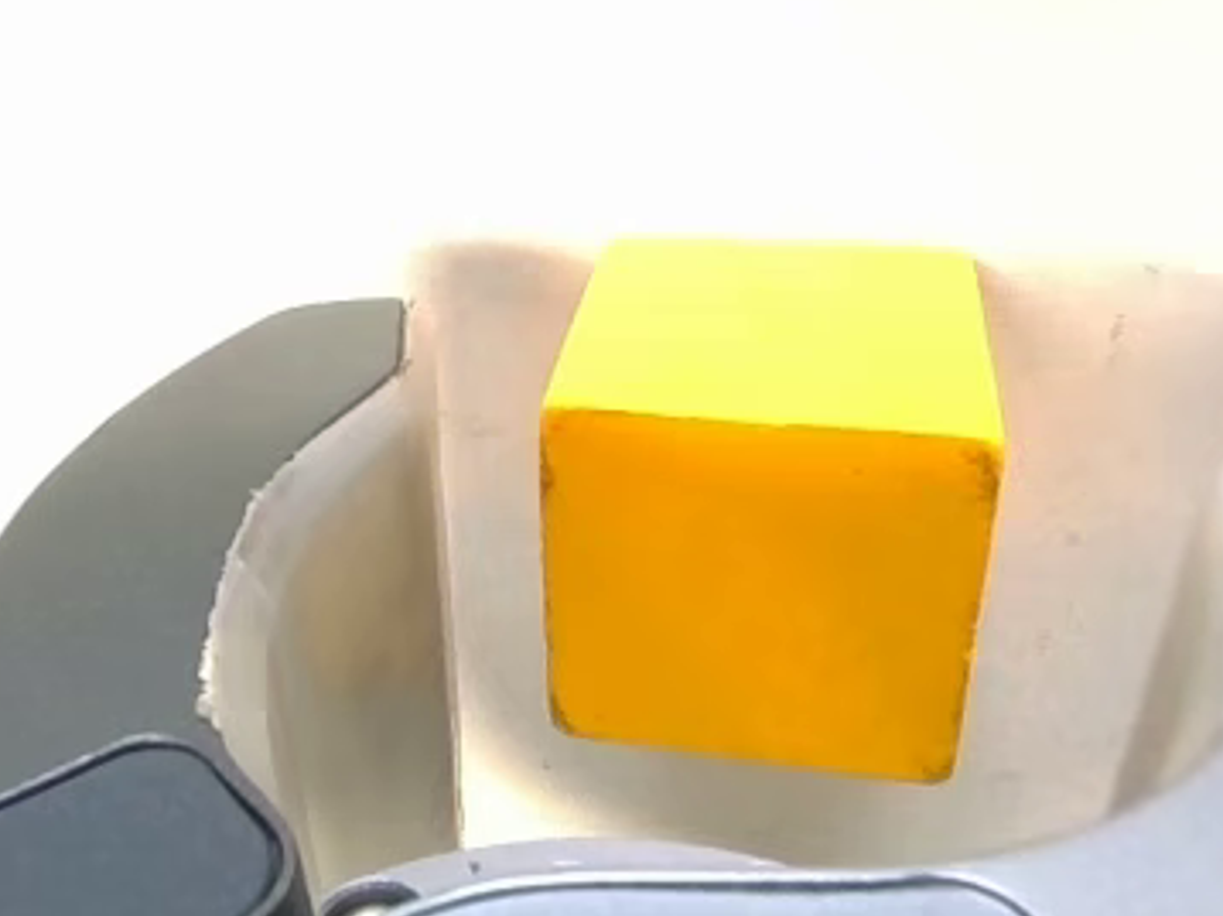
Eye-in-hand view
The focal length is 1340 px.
Operator: i wonder if the yellow cube seen at 777,446 is wider than 60 mm
Robot: Nope.
